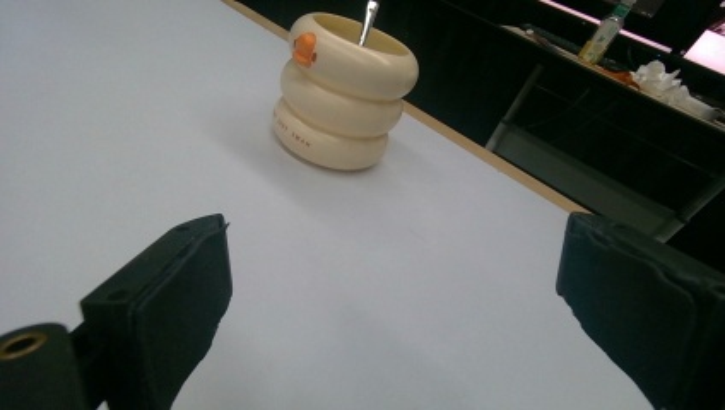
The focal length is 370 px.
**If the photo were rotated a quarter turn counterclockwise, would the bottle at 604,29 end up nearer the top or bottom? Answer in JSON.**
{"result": "top"}

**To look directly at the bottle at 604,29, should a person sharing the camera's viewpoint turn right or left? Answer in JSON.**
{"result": "right"}

